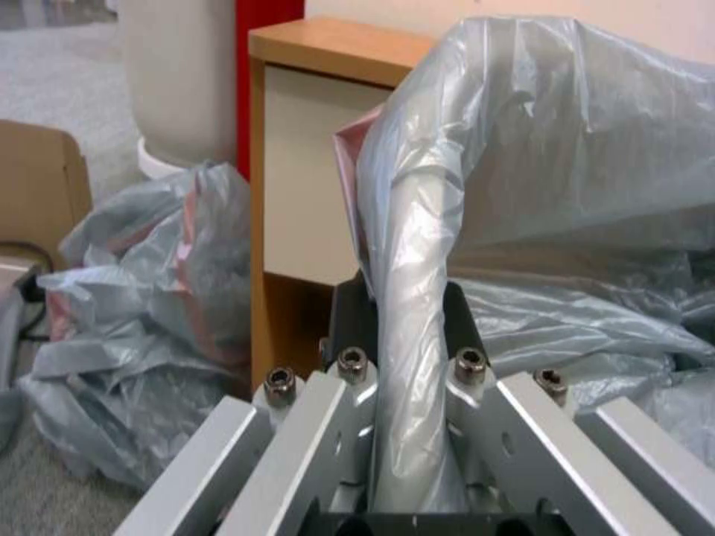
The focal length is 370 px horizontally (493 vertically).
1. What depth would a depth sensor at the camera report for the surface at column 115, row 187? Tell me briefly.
About 1.022 m.
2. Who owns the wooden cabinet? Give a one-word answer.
Unknown
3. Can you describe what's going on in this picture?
A metal gripper is in the foreground with a twisted piece of shiny, translucent grey plastic between its jaws. Behind it is a wood-trimmed cabinet with a pale front, with more crumpled grey plastic to the left and right. A brown cardboard piece, a pale rounded column-like object and a strip of red are also visible in the background.
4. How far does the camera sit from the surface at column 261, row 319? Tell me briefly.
Depth: 0.389 m.
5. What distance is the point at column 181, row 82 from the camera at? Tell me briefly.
Estimated at 0.839 m.
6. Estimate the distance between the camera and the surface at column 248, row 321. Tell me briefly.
I'd say 0.488 m.
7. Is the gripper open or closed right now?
It looks closed around a twisted piece of plastic.
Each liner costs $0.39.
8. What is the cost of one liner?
One liner costs $0.39.
